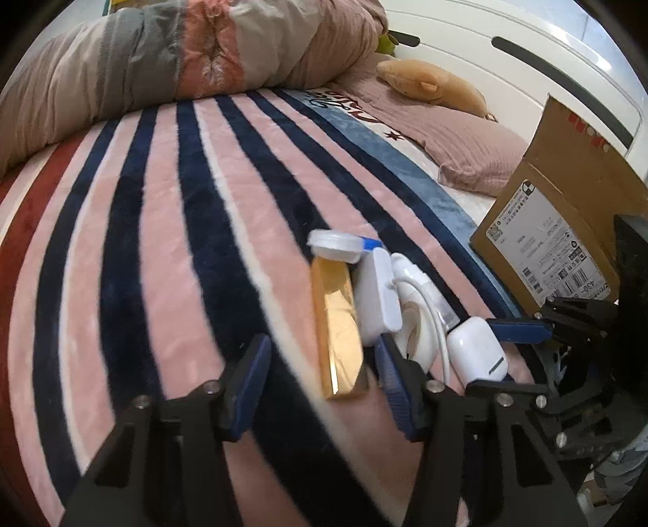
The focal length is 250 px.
Prompt: Check whether the distance from the camera to the gold box at 338,331 is below 0.057 metres.
Response: No

Prompt: I want to know how far the spot at 310,227 is from the camera. (Unit: meters) Reply in plain English.
Response: The spot at 310,227 is at a depth of 0.182 metres.

Prompt: The spot at 518,282 or the spot at 247,343, farther from camera? Reply in plain English.
Response: For the spot at 518,282 versus the spot at 247,343, the deeper object is the spot at 518,282.

Prompt: distance from camera to the pink pillow at 478,153 (meters)? Reply in plain English.
Response: From the lens, the pink pillow at 478,153 is about 0.282 metres away.

